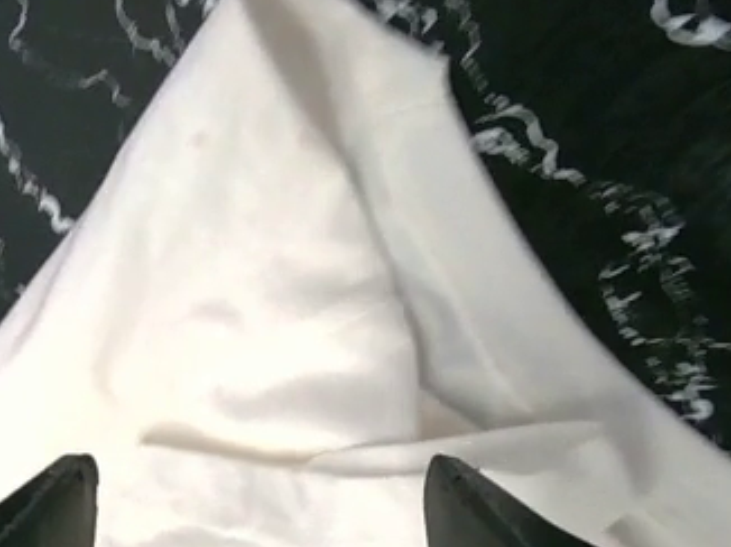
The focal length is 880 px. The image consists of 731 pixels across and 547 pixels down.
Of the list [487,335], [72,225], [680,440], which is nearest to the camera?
[680,440]

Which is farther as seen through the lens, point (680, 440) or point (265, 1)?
point (265, 1)

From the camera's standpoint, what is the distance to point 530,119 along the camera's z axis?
0.832ft

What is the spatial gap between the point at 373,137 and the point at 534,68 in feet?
0.16

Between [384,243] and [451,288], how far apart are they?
0.02 metres

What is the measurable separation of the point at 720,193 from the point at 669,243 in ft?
0.06

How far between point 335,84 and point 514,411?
0.350ft

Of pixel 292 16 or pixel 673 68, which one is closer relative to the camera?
pixel 673 68

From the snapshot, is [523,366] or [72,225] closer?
[523,366]

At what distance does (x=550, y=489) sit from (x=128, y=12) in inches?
8.61

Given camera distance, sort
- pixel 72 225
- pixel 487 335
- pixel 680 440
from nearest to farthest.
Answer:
1. pixel 680 440
2. pixel 487 335
3. pixel 72 225

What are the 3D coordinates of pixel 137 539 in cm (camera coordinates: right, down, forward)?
(-8.0, 9.4, 29.7)

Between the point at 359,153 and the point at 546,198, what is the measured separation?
2.12 inches

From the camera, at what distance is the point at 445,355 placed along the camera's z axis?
262 mm

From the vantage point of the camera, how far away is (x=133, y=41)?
318 mm

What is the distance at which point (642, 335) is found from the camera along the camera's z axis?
0.794 feet

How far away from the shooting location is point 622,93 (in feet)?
0.79

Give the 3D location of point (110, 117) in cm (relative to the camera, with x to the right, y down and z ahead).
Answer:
(-9.5, -5.8, 32.6)

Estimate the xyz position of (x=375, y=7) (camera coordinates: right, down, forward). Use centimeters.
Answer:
(0.2, -7.9, 27.3)

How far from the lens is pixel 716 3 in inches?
9.10

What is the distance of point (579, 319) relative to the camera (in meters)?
0.25

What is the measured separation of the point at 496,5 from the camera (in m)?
0.26

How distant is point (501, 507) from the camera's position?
0.12 m
